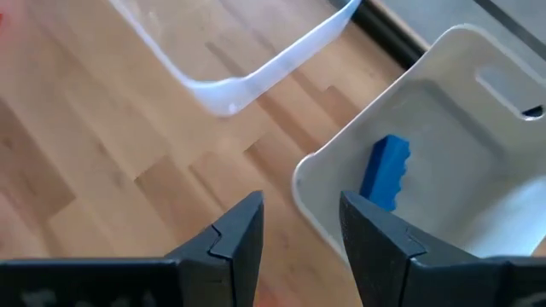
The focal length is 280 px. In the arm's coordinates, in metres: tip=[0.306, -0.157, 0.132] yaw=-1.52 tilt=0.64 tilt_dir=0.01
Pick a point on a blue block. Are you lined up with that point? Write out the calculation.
Blue block: pixel (386, 170)
Going straight down, the gripper lands at: (285, 219)
Offset right in the image ≈ 0.082 m
Offset up in the image ≈ 0.039 m
Image right, in the arm's axes = (cos(yaw), sin(yaw)) = (cos(-1.52), sin(-1.52)) = (0.051, -0.999)
Image up, in the arm's axes = (-sin(yaw), cos(yaw)) = (0.999, 0.051)
Move = offset right × image right + offset up × image up = 0.082 × (0.051, -0.999) + 0.039 × (0.999, 0.051) = (0.043, -0.080) m
New position = tip + move = (0.306, -0.157) + (0.043, -0.080) = (0.349, -0.237) m
Length of the move = √(0.043² + (-0.080)²) = 0.091 m
Lined up (within 0.02 m)? 0.091 ≥ 0.02, so no
